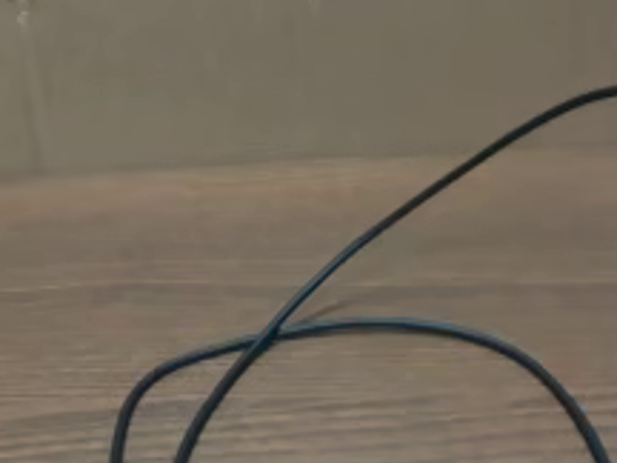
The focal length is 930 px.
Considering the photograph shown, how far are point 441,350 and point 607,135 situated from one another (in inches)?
10.35

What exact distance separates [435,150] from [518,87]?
2.59 inches

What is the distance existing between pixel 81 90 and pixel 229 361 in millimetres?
263

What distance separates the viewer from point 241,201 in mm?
588

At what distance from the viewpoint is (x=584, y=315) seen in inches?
18.25

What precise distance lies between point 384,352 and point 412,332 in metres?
0.021

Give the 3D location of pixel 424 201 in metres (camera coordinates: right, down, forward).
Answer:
(0.067, -0.019, 0.574)

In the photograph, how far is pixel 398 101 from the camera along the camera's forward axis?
624 mm

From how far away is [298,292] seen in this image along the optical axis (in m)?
0.473

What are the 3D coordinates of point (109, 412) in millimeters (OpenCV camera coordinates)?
(-88, 80, 405)

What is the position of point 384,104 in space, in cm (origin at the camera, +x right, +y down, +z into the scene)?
(4.8, -8.5, 62.5)

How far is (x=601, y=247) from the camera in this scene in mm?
521

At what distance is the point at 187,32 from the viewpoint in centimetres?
59.9

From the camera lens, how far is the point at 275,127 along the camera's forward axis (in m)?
0.630

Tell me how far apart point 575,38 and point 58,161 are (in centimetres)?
35.1

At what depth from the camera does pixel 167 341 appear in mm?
454

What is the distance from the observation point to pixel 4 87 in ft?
2.007

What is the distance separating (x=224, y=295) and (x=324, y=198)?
0.123m
